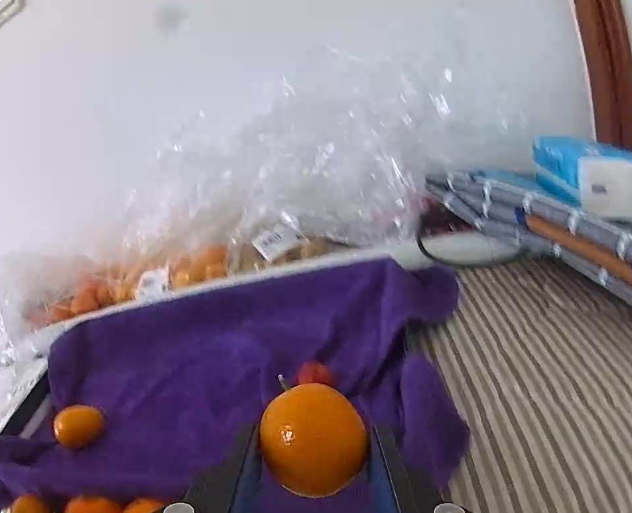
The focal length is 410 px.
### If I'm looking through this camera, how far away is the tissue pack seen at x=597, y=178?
29.8 centimetres

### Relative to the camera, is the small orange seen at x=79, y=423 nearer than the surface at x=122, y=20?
yes

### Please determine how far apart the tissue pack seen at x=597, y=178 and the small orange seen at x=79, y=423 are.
47.0 centimetres

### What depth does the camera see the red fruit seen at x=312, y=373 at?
24.3 centimetres

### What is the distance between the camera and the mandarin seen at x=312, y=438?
10.0 centimetres

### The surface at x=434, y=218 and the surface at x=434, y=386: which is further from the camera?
the surface at x=434, y=218

